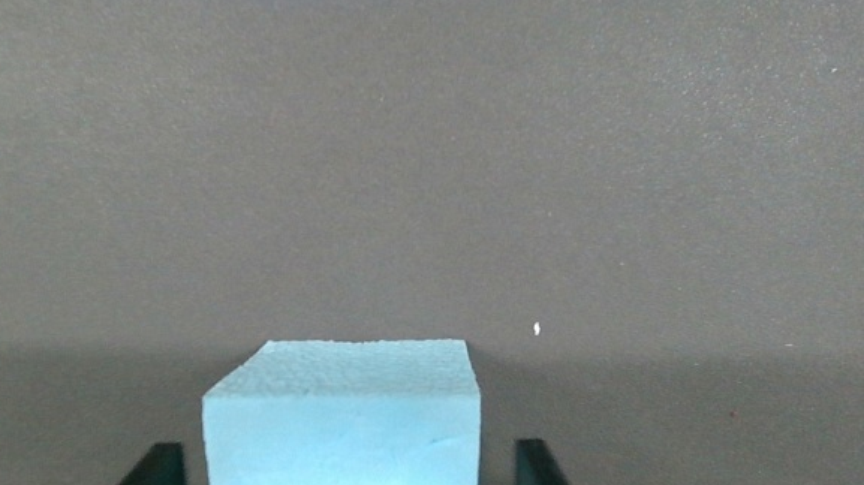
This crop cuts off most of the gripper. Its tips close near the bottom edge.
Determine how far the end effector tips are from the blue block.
3.7 centimetres
